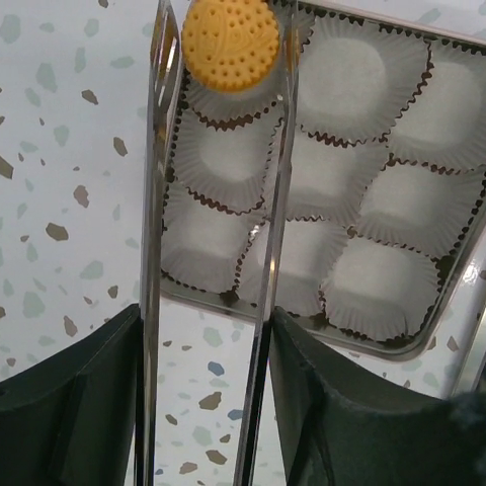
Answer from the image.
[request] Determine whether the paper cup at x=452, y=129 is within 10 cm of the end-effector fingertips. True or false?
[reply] false
